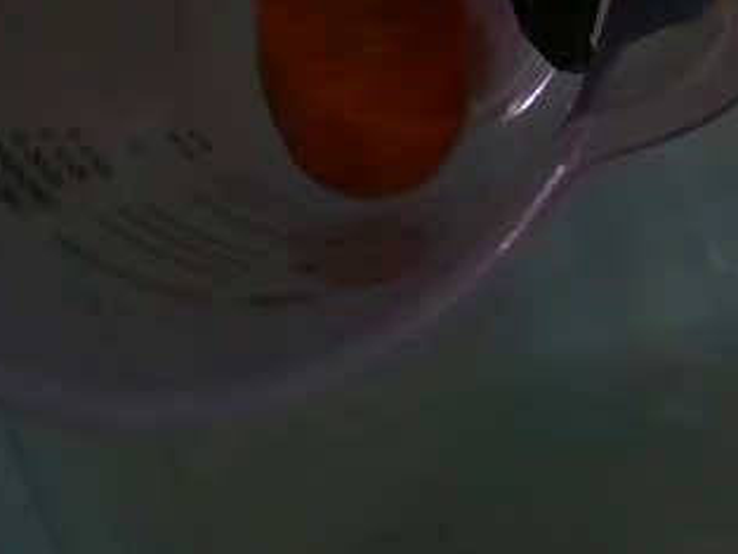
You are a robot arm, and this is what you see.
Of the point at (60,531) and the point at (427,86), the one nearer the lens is the point at (427,86).
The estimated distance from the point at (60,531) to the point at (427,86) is 11.2 in.
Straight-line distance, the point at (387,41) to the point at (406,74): 0.2 in.
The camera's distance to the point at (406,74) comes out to 4.5 in.
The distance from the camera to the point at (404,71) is 4.4 in.
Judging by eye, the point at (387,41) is 4.3 in from the camera.
